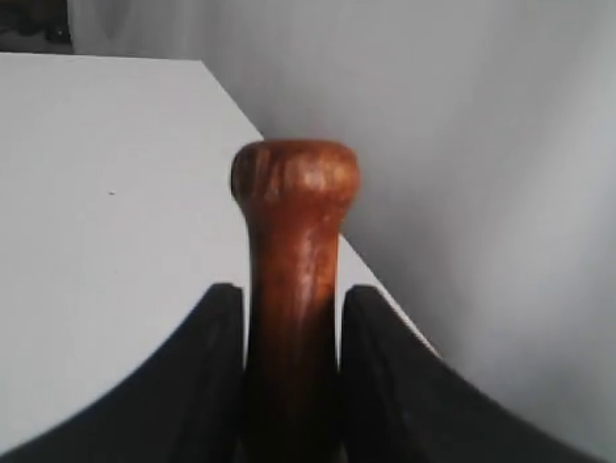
Let me know the depth of the spot at pixel x=440, y=457. Round it. -> Around 6 centimetres.
Let me know the depth of the spot at pixel x=382, y=103. Round it. -> Around 66 centimetres.
Let me know the depth of the spot at pixel x=99, y=208. Round it. -> Around 58 centimetres.
Let me know the depth of the spot at pixel x=537, y=140. Round it. -> Around 52 centimetres.
Let me know the depth of the spot at pixel x=142, y=278. Round it. -> Around 53 centimetres.
Let me know the depth of the spot at pixel x=273, y=370. Round it. -> Around 9 centimetres.
